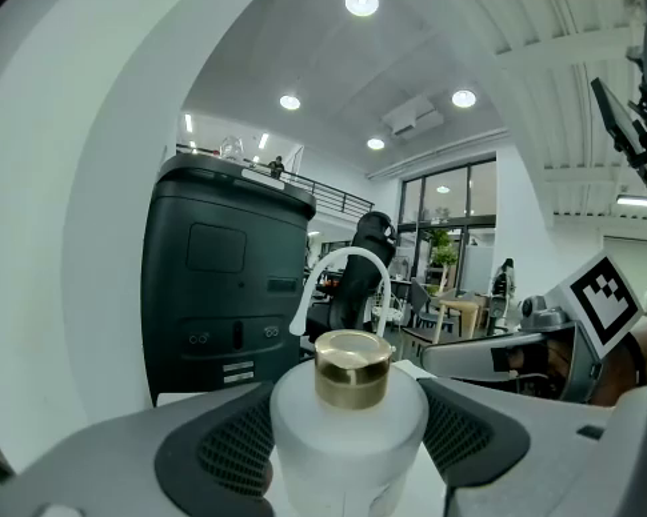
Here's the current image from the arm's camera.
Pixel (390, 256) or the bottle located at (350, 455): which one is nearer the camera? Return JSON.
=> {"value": "bottle located at (350, 455)"}
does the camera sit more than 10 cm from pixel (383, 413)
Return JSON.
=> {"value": false}
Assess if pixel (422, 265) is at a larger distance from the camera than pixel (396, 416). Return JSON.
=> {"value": true}
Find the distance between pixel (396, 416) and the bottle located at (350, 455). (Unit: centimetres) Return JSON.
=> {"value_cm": 2.2}
